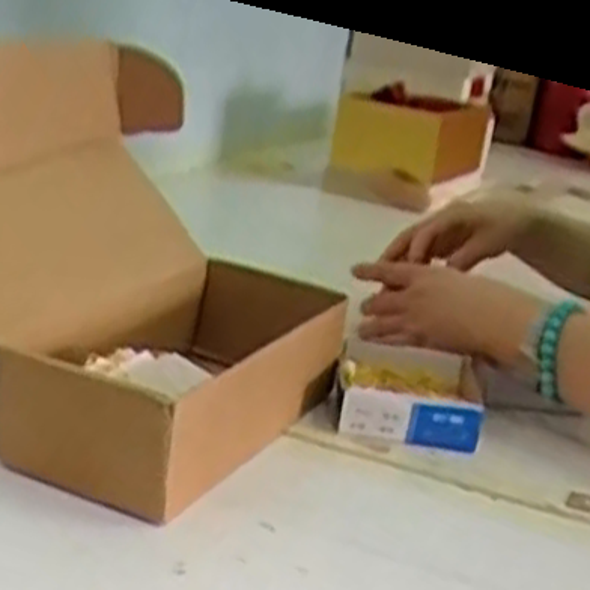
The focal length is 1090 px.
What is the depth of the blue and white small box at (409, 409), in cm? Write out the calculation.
Endpoints: (335, 383), (484, 408)
Real span ~ 11.0 cm
Span in pixels = sqrt((484 - 335)**2 + (408 - 383)**2) = 151 px
Depth = focal length * real span / span in pixels = 1090 * 11.0 / 151 = 79.4 cm
